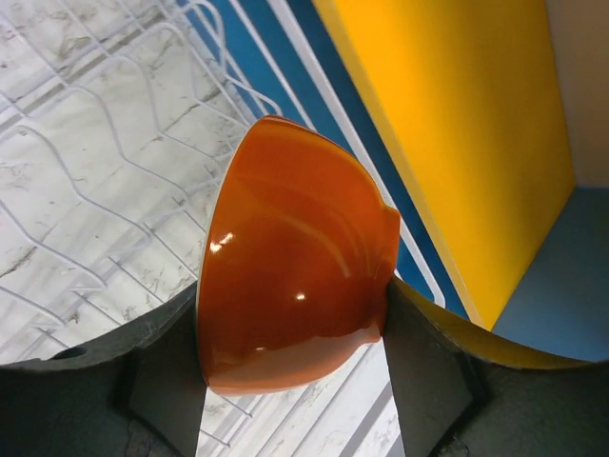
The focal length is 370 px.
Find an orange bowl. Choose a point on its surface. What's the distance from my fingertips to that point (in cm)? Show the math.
Where the fingertips would meet: at (298, 281), depth ≈ 14.9 cm
Orange bowl: at (301, 252), depth ≈ 11.5 cm
Forward = object depth - fingertip depth = 11.5 - 14.9 = -3.4 cm
Right of the fingertips ≈ 0.1 cm
Down from the fingertips ≈ -1.4 cm
Straight-line distance = sqrt(forward^2 + right^2 + down^2) = sqrt((-3.4)^2 + 0.1^2 + (-1.4)^2) = 3.7 cm
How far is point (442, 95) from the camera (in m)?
0.237
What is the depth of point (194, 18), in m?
0.275
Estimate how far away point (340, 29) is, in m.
0.188
